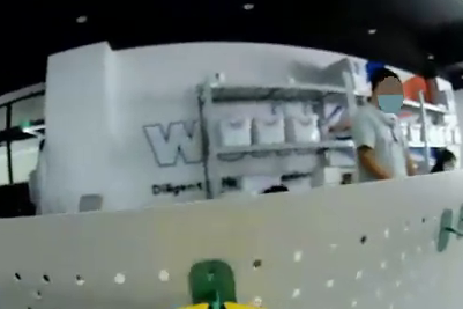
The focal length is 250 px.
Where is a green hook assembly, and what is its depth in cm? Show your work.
Location: (211, 281)
Endpoints: (191, 292), (235, 287)
Apparent span = sqrt((235 - 191)**2 + (292 - 287)**2) = 44 px
Real span ~ 2.4 cm
Distance from the camera = focal length * real span / apparent span = 250 * 2.4 / 44 = 13.6 cm
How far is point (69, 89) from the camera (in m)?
2.087
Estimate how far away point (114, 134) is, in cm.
234.8
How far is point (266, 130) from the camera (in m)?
2.071
